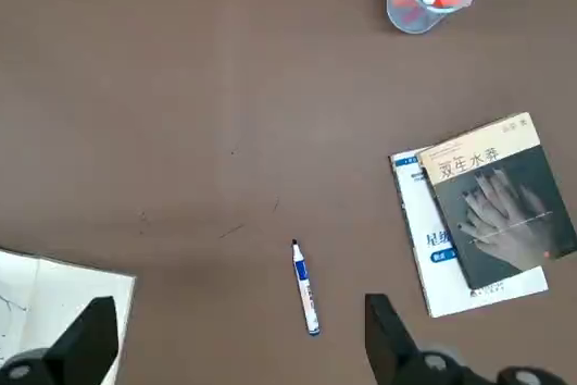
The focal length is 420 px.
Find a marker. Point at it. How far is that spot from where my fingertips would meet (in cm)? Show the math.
Where the fingertips would meet: at (244, 297), depth ≈ 15.6 cm
Marker: at (305, 287), depth ≈ 59.6 cm
Ahead = object depth − fingertip depth = 59.6 − 15.6 = 44.0 cm
Right of the fingertips ≈ 6.3 cm
Down from the fingertips ≈ 14.1 cm
Total distance = √(ahead² + right² + down²) = √(44.0² + 6.3² + 14.1²) = 46.6 cm
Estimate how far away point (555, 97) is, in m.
0.622
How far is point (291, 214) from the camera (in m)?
0.613
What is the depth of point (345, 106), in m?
0.621
